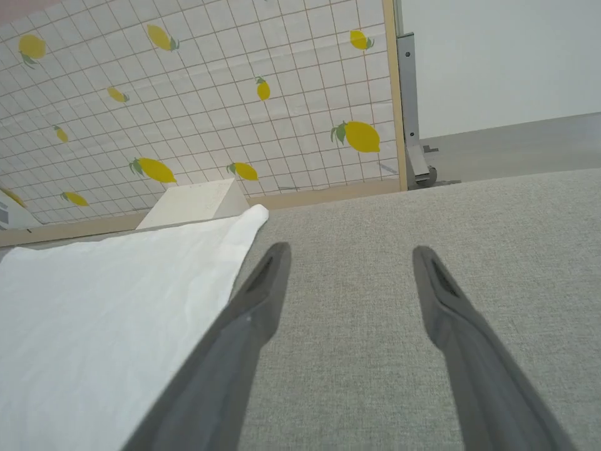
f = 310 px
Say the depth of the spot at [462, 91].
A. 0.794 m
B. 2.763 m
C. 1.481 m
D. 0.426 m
A
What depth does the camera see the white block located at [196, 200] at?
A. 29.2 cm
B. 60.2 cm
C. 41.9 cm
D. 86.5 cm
D
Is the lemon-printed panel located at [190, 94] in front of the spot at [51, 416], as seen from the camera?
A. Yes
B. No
B
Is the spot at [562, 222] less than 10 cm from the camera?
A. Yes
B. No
B
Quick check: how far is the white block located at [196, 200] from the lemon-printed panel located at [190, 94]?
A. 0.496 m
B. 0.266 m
B
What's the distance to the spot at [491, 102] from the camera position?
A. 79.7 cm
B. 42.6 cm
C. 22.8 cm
A
